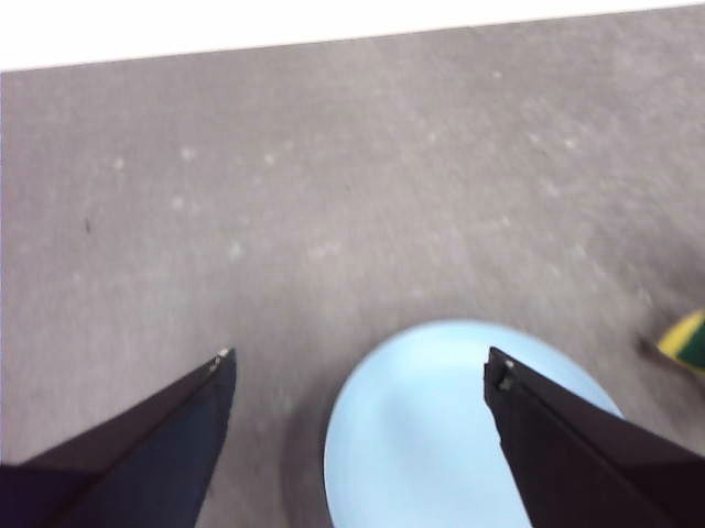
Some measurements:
Camera-to-spot at (112, 149) range?
A. 13.3 cm B. 21.0 cm C. 33.0 cm D. 51.8 cm
Answer: D.
What is the distance between the camera and the spot at (195, 231)?
A. 27.5 cm B. 45.5 cm
Answer: B.
How far into the scene is the spot at (628, 254), counting from the camera?
A. 103.3 cm B. 47.6 cm
Answer: B.
What is the depth value of the spot at (307, 450)?
A. 10.9 cm B. 15.9 cm C. 23.1 cm D. 33.5 cm
Answer: D.
